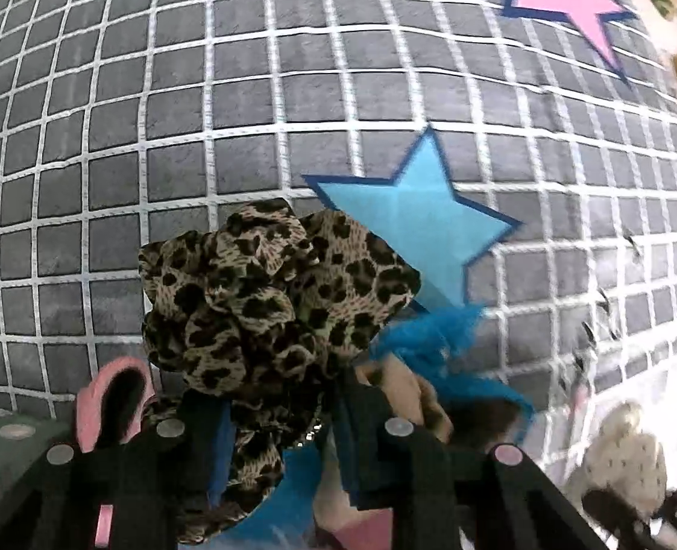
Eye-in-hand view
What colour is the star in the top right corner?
Pink with a dark blue edge

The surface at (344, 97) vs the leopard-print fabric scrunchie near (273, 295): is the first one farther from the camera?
Yep

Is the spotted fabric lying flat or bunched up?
The spotted fabric is bunched up into gathered folds.

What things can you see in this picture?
Animal-print fabric, stars, a white grid, colourful cloth-like items, black gripper fingers

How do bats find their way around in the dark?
Many bats make high-pitched calls and listen for the echoes, which is called echolocation.

